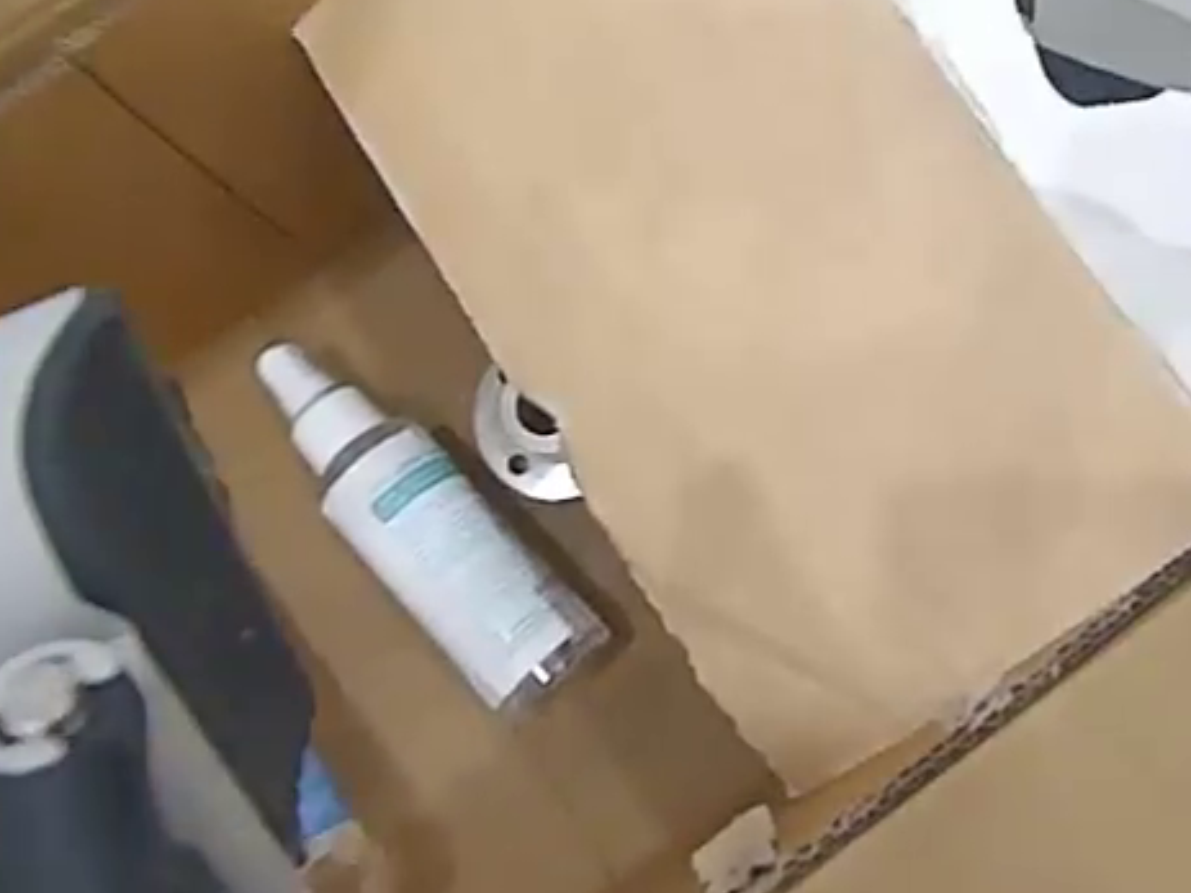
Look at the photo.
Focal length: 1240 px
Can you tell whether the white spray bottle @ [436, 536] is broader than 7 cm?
No.
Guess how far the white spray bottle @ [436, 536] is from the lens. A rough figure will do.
Somewhere near 36 cm.
